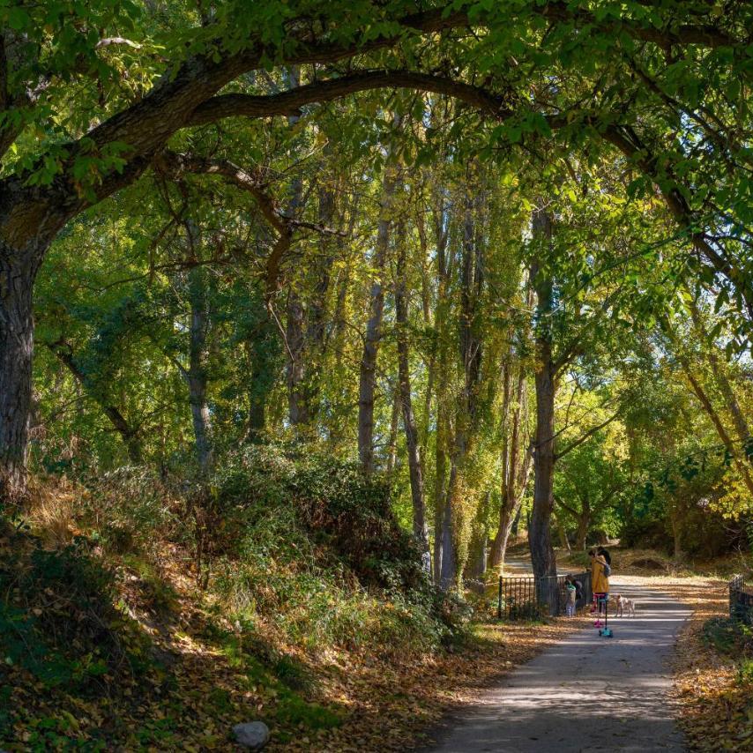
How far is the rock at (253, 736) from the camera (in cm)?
807.0
